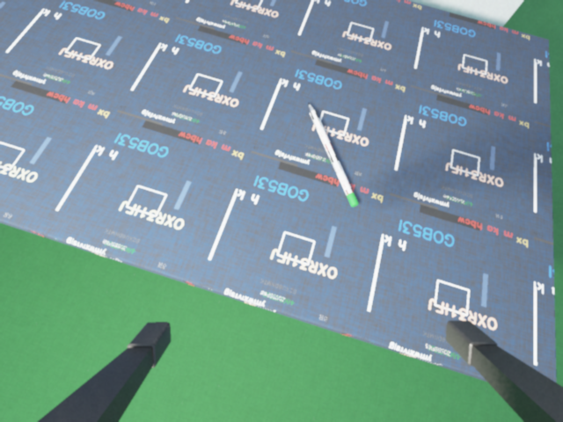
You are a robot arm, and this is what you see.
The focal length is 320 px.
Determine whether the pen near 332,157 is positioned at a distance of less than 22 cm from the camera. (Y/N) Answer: N
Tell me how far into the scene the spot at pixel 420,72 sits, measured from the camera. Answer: 44.2 cm
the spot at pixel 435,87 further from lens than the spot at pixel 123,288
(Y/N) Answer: N
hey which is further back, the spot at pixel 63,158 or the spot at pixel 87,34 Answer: the spot at pixel 87,34
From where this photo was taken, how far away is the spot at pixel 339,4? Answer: 48.0 cm
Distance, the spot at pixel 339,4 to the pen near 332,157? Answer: 27.2 cm
